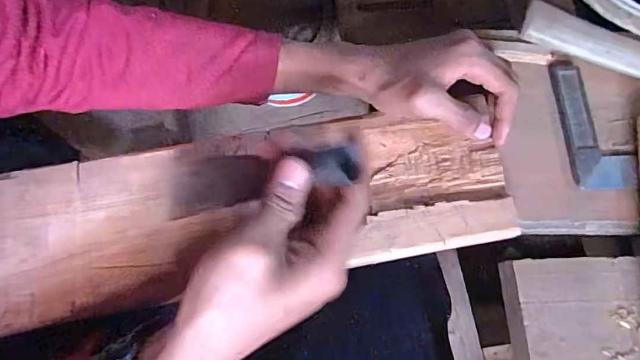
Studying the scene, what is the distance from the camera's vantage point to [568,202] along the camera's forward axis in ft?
1.171

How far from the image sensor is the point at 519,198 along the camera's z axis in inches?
14.22

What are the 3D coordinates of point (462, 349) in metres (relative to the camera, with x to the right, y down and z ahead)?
(0.171, 0.201, 0.529)

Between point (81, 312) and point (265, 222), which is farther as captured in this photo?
point (81, 312)

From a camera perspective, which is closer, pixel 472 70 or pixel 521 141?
pixel 472 70

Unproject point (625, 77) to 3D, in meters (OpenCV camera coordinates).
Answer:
(0.279, -0.094, 0.380)

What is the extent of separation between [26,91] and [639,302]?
47.8 cm

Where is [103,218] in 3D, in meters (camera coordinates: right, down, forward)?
(-0.160, 0.028, 0.349)

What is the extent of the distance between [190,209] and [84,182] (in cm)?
9.2

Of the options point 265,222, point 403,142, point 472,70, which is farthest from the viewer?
point 403,142

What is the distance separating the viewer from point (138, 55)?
0.329 m

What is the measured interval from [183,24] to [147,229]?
0.154m

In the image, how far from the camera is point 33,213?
351 millimetres

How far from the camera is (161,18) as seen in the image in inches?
13.07

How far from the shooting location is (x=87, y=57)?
32.1cm

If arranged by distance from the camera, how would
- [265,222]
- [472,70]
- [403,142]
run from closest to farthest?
[265,222] < [472,70] < [403,142]

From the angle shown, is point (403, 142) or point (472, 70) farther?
point (403, 142)

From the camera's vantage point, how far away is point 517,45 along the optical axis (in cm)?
39.2

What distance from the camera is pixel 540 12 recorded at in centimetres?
38.1

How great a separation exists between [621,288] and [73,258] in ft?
1.361

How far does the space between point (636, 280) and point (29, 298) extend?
453mm

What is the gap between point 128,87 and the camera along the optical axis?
0.340 m
